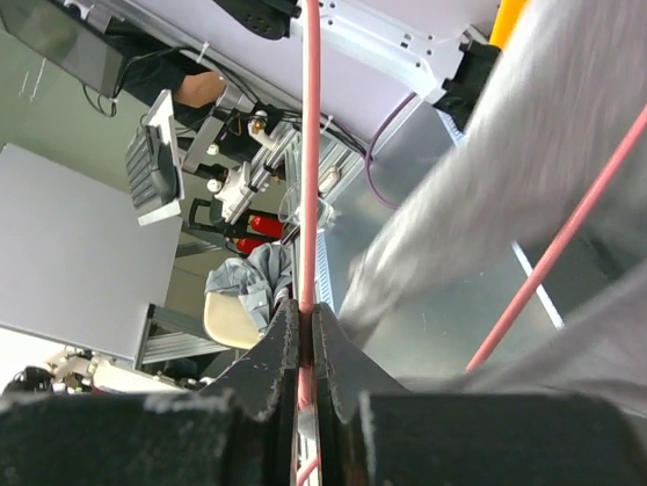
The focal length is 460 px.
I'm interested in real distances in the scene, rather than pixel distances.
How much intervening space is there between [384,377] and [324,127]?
857 millimetres

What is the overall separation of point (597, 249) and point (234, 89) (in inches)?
24.87

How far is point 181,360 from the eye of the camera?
2391 mm

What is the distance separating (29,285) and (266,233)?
1.090 m

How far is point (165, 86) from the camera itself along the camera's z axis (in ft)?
2.553

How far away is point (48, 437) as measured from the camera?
3.1 centimetres

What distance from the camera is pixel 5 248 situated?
200.9 centimetres

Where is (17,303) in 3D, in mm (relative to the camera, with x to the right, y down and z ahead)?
(-1320, 260, 1912)

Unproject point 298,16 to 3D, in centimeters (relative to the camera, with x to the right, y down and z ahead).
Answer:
(-2.8, -25.6, 50.8)

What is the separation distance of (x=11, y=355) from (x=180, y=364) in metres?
0.800

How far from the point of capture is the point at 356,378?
0.078 metres

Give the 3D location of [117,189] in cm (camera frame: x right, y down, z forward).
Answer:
(-119.3, -30.9, 258.8)

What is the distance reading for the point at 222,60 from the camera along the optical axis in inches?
30.81

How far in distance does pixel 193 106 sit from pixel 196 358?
186.2cm

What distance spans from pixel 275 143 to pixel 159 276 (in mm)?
1339

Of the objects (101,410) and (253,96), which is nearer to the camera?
(101,410)

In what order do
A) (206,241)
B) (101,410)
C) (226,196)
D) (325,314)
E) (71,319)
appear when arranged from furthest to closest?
1. (206,241)
2. (71,319)
3. (226,196)
4. (325,314)
5. (101,410)

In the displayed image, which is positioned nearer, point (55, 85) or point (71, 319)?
point (71, 319)

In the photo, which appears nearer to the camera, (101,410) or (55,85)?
(101,410)

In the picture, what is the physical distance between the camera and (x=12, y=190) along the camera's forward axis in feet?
7.213

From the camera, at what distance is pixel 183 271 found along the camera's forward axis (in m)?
2.622

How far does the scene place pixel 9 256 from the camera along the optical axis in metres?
2.002

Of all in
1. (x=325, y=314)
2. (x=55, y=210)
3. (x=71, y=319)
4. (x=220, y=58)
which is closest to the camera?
(x=325, y=314)
